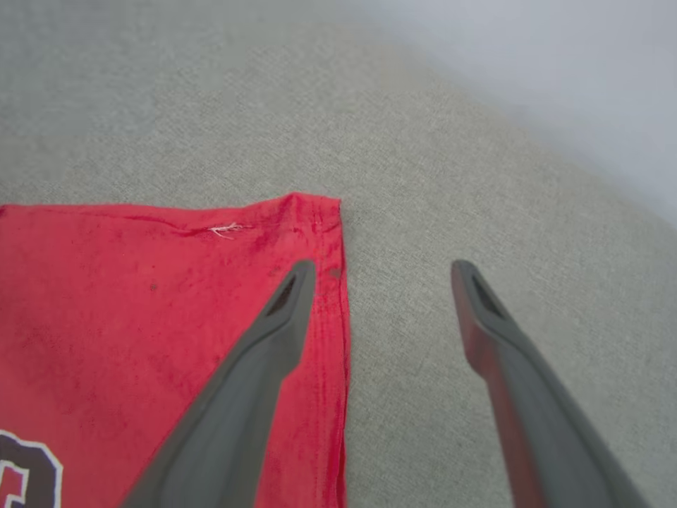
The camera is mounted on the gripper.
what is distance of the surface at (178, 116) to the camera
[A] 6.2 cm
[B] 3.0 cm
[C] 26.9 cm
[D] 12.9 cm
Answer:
[C] 26.9 cm
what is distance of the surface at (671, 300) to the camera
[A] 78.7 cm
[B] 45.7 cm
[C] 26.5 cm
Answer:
[C] 26.5 cm
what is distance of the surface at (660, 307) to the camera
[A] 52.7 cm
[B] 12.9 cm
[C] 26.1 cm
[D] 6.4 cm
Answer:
[C] 26.1 cm
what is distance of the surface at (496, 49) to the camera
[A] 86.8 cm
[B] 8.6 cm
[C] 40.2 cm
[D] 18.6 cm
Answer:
[C] 40.2 cm
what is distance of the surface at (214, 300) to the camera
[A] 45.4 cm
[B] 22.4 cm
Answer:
[B] 22.4 cm
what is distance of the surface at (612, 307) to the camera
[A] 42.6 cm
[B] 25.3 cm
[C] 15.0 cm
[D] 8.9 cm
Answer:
[B] 25.3 cm
